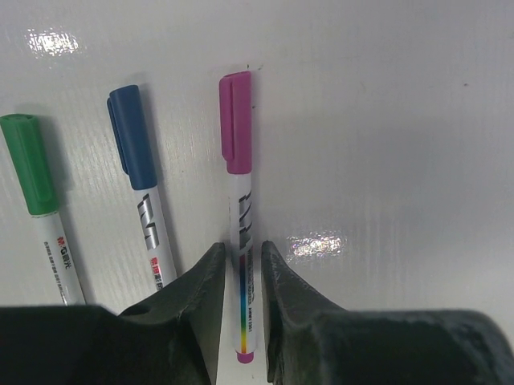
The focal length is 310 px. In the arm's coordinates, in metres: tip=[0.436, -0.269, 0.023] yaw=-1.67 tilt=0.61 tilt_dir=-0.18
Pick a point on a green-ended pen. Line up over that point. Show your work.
Green-ended pen: at (20, 128)
Where the gripper would land: (243, 247)
Offset right in the image: about -0.087 m
Offset up in the image: about 0.056 m
Image right, in the arm's axes = (cos(yaw), sin(yaw)) = (cos(-1.67), sin(-1.67)) = (-0.099, -0.995)
Image up, in the arm's axes = (-sin(yaw), cos(yaw)) = (0.995, -0.099)
Move = offset right * image right + offset up * image up = -0.087 * (-0.099, -0.995) + 0.056 * (0.995, -0.099) = (0.064, 0.081) m
New position = tip + move = (0.436, -0.269) + (0.064, 0.081) = (0.500, -0.188) m
Length of the move = sqrt(0.064^2 + 0.081^2) = 0.103 m
Lined up before moving (within 0.02 m)? 0.103 >= 0.02, so no
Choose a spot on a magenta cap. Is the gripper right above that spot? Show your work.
Magenta cap: at (234, 84)
Where the gripper would land: (243, 247)
Offset right in the image: about -0.002 m
Offset up in the image: about 0.073 m
Image right, in the arm's axes = (cos(yaw), sin(yaw)) = (cos(-1.67), sin(-1.67)) = (-0.099, -0.995)
Image up, in the arm's axes = (-sin(yaw), cos(yaw)) = (0.995, -0.099)
Move = offset right * image right + offset up * image up = -0.002 * (-0.099, -0.995) + 0.073 * (0.995, -0.099) = (0.073, -0.005) m
New position = tip + move = (0.436, -0.269) + (0.073, -0.005) = (0.509, -0.274) m
Length of the move = sqrt(0.073^2 + (-0.005)^2) = 0.073 m
Lined up (within 0.02 m)? 0.073 >= 0.02, so no
